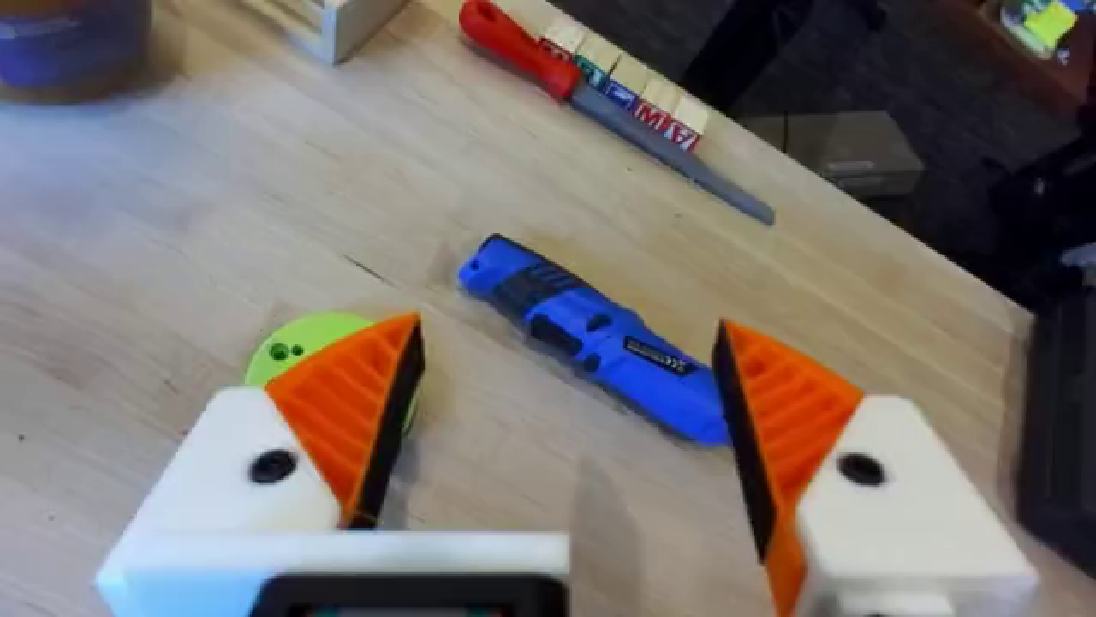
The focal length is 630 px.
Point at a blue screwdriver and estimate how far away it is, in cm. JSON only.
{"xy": [589, 335], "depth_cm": 38.4}
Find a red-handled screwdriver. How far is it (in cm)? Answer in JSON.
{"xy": [533, 50], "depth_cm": 49.0}
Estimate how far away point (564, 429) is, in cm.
39.4
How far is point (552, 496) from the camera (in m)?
0.373
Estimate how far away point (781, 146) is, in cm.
181.0
